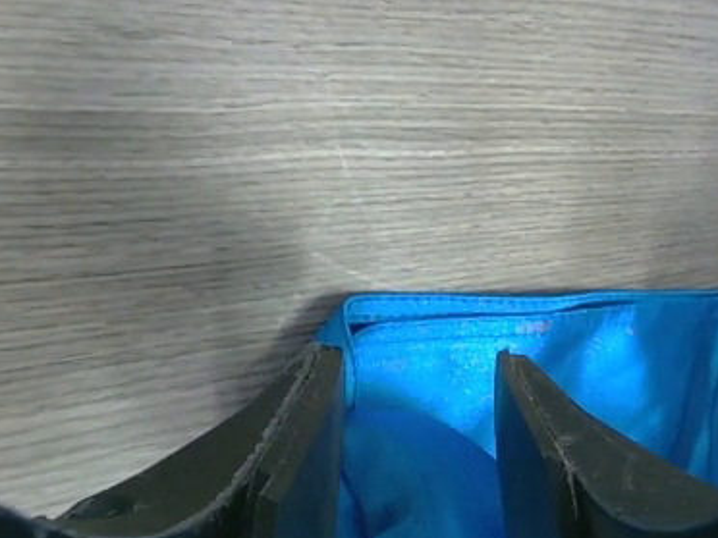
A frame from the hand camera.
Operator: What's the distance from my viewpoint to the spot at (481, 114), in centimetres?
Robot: The depth of the spot at (481, 114) is 19.1 cm.
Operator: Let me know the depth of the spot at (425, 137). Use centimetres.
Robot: The spot at (425, 137) sits 18.5 cm from the camera.
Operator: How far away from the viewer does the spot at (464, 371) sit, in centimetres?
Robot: The camera is separated from the spot at (464, 371) by 20.6 cm.
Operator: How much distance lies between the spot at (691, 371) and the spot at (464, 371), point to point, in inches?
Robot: Taking depth into account, the spot at (691, 371) and the spot at (464, 371) are 4.1 in apart.
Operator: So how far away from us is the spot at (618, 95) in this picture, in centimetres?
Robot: In this image, the depth of the spot at (618, 95) is roughly 21.2 cm.
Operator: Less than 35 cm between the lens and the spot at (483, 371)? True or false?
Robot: true
